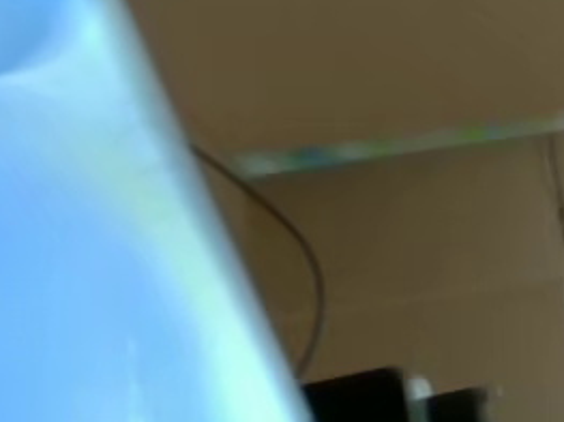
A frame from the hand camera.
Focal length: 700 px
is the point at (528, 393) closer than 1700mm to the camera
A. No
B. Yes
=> B. Yes
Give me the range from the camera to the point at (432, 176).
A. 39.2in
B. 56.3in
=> A. 39.2in
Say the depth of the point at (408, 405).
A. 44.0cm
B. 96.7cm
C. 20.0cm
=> C. 20.0cm
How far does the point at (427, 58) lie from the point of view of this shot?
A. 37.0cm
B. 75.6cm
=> B. 75.6cm
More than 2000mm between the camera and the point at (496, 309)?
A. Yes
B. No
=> B. No
